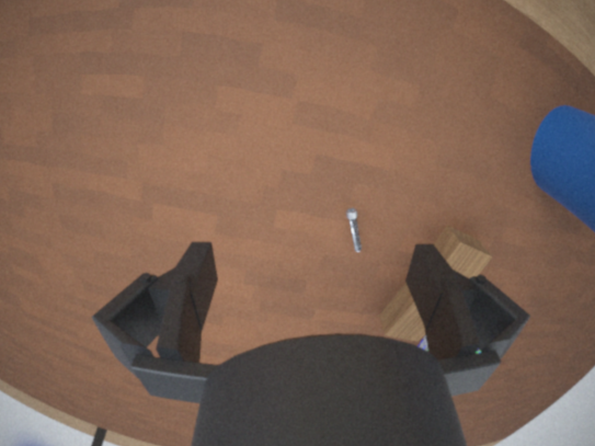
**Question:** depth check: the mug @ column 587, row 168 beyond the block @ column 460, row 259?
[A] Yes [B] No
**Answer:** B

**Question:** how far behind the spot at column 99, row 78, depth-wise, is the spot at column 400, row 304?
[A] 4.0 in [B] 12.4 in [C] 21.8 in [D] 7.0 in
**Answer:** A

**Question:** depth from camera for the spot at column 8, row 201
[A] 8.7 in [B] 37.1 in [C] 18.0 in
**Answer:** A

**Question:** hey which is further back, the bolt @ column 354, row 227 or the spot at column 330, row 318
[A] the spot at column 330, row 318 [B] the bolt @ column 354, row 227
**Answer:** A

